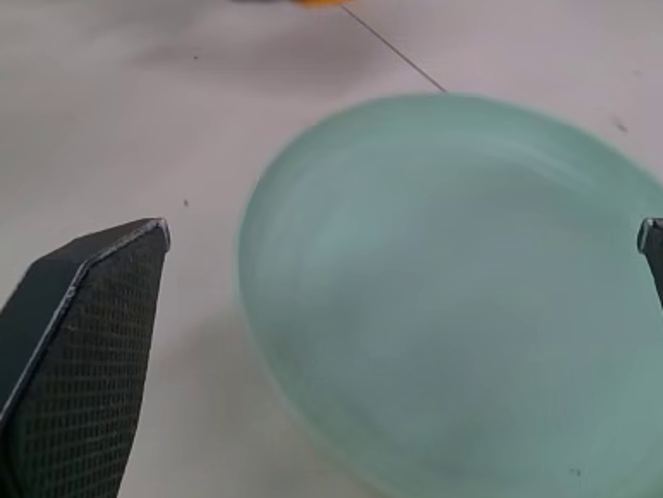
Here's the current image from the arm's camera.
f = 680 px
Tell me how far into the scene the point at column 395, row 340 sits, measured from the camera. (Unit: m)
0.256 metres.
What depth would a depth sensor at the camera report for the point at column 553, row 234, in m?
0.307 metres.
Tell me how far into the scene the point at column 421, row 105 sits, measured from the camera. (Unit: m)
0.331 metres.
The point at column 370, row 244 and the point at column 316, row 251: distance, in m?
0.024 metres.
How far back from the lens is the point at column 316, row 251, in m?
0.276 metres.
what is distance of the point at column 533, row 229 to the camera
(Unit: m)
0.308 metres.
